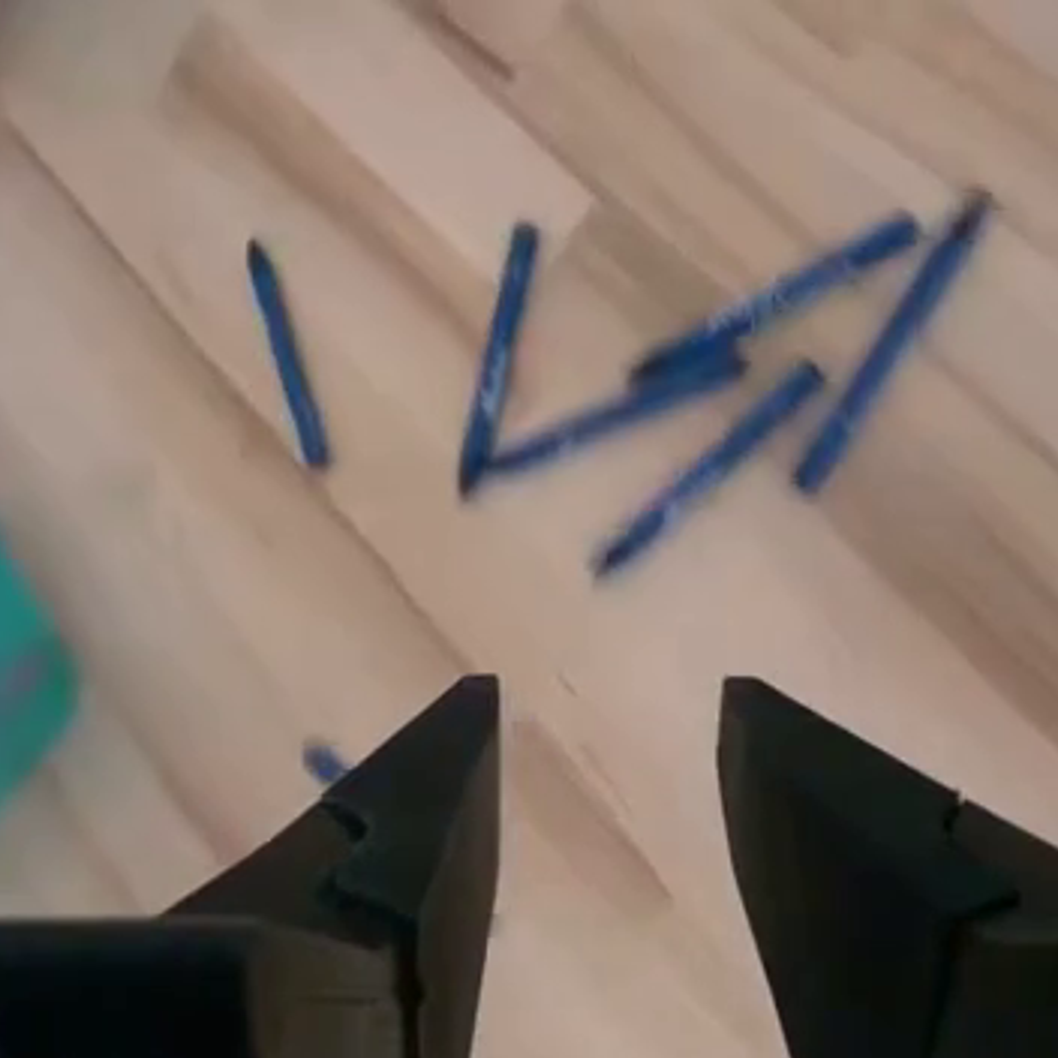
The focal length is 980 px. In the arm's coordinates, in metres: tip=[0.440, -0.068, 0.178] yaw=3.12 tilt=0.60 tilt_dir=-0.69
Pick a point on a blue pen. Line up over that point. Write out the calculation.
Blue pen: pixel (785, 401)
Where the gripper would land: (874, 614)
Gap right in the picture ≈ -0.022 m
Gap up in the picture ≈ 0.060 m
Picture right, in the arm's axes = (cos(yaw), sin(yaw)) = (cos(3.12), sin(3.12)) = (-1.000, 0.022)
Picture up, in the arm's axes = (-sin(yaw), cos(yaw)) = (-0.022, -1.000)
Move = gap right · picture right + gap up · picture up = -0.022 · (-1.000, 0.022) + 0.060 · (-0.022, -1.000) = (0.021, -0.060) m
Target = tip + move = (0.440, -0.068) + (0.021, -0.060) = (0.461, -0.128) m
Distance to move = √(0.021² + (-0.060)²) = 0.064 m
Lined up before moving (within 0.02 m)? 0.064 ≥ 0.02, so no
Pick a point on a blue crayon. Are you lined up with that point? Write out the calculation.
Blue crayon: pixel (891, 238)
Where the gripper would land: (874, 614)
Gap right in the picture ≈ 0.006 m
Gap up in the picture ≈ 0.100 m
Picture right, in the arm's axes = (cos(yaw), sin(yaw)) = (cos(3.12), sin(3.12)) = (-1.000, 0.022)
Picture up, in the arm's axes = (-sin(yaw), cos(yaw)) = (-0.022, -1.000)
Move = gap right · picture right + gap up · picture up = 0.006 · (-1.000, 0.022) + 0.100 · (-0.022, -1.000) = (-0.008, -0.100) m
Target = tip + move = (0.440, -0.068) + (-0.008, -0.100) = (0.432, -0.168) m
Distance to move = √((-0.008)² + (-0.100)²) = 0.100 m
Lined up (within 0.02 m)? 0.100 ≥ 0.02, so no
